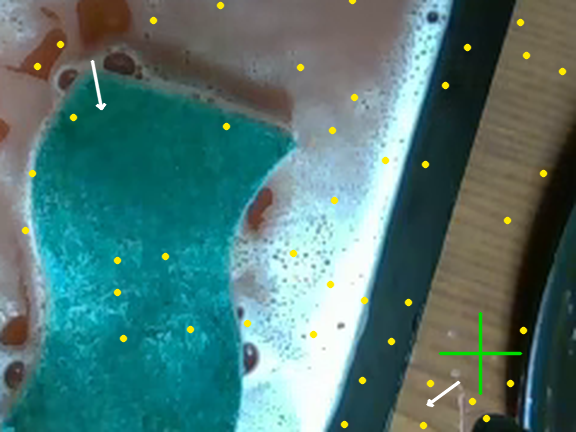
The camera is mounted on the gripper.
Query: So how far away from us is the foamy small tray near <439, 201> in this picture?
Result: 254 mm
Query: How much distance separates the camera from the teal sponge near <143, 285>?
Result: 227 mm
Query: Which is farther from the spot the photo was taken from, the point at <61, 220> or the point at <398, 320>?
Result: The point at <398, 320>
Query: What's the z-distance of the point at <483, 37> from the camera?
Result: 250 mm
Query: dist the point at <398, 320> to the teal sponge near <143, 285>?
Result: 83 mm
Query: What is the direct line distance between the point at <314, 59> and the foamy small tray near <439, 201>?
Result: 59 mm
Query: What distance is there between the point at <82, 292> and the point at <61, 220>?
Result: 22 mm
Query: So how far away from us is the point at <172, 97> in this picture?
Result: 223 mm
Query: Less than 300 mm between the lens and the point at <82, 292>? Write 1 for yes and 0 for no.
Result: 1
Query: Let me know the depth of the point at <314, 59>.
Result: 249 mm
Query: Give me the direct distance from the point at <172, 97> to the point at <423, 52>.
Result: 84 mm
